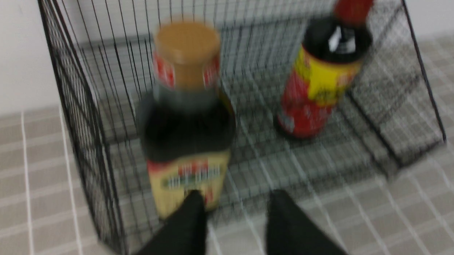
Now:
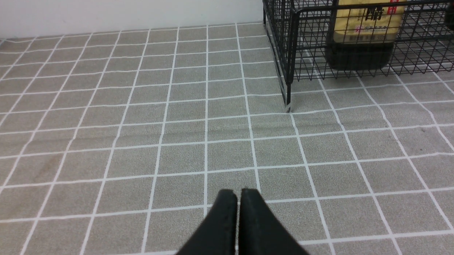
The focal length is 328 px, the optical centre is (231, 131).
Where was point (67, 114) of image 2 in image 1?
out of view
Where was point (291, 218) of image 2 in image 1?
out of view
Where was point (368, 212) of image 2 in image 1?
out of view
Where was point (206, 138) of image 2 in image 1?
out of view
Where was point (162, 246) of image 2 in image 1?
out of view
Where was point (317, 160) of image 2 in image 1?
out of view
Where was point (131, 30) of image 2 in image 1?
out of view
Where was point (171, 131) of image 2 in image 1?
out of view
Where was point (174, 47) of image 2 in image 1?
out of view
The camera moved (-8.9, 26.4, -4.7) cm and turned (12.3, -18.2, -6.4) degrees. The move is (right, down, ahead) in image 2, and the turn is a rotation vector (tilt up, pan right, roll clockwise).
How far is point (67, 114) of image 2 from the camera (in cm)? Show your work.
Same point in image 1: out of view, so can't triangulate
Estimated depth ≈ 39.6 cm
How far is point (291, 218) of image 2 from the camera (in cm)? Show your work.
Same point in image 1: out of view, so can't triangulate
Estimated depth ≈ 27.3 cm
